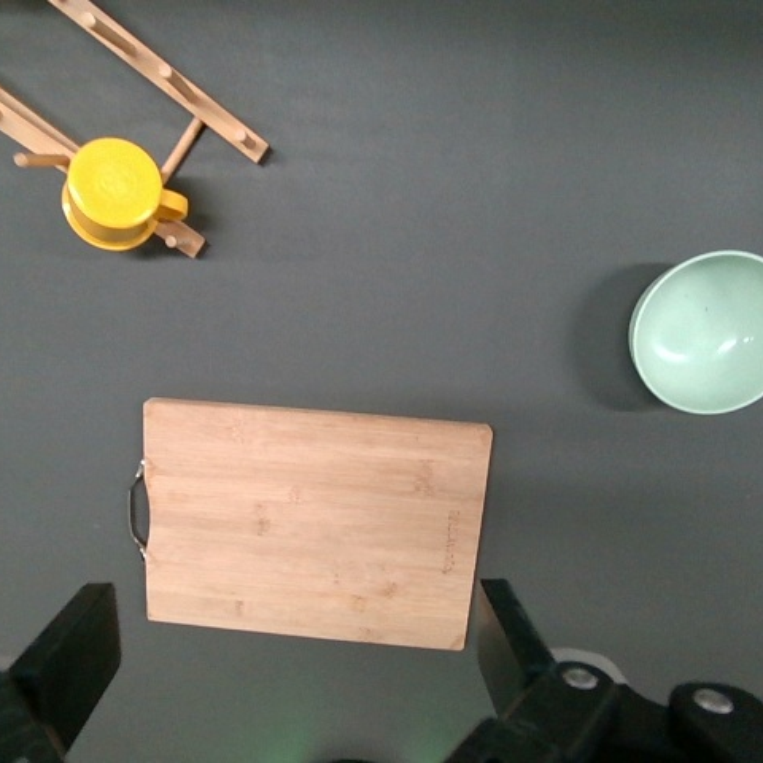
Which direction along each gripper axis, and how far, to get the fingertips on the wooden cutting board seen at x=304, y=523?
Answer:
2.4 cm to the left, then 10.9 cm down, then 43.1 cm forward
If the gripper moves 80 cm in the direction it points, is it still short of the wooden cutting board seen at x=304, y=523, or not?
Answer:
no
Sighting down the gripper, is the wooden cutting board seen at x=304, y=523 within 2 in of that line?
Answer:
no
